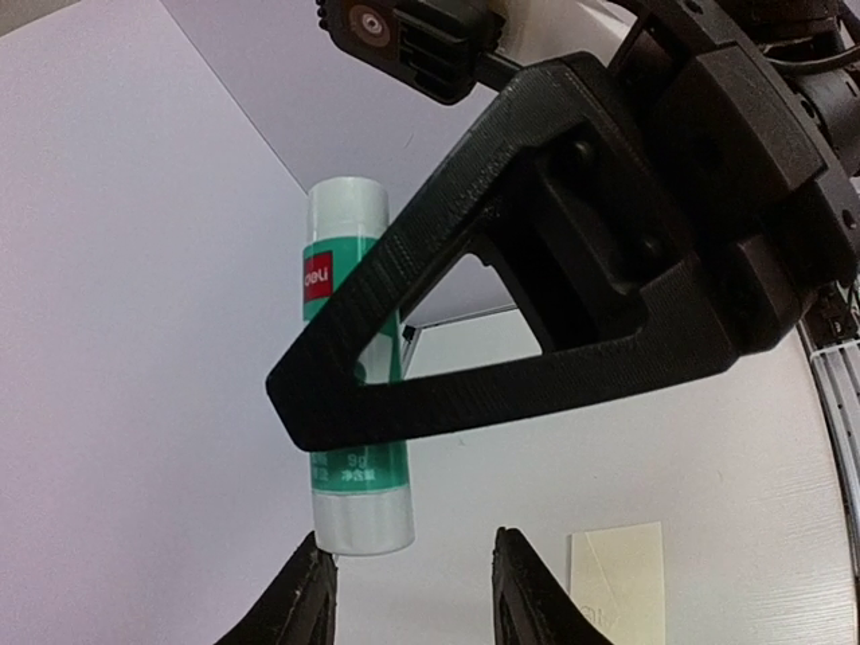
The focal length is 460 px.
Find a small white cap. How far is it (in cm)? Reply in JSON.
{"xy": [347, 207], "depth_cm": 8.9}
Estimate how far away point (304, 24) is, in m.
0.617
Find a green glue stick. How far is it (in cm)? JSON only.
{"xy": [359, 484], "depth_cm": 7.7}
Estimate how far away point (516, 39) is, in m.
0.108
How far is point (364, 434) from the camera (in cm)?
7.4
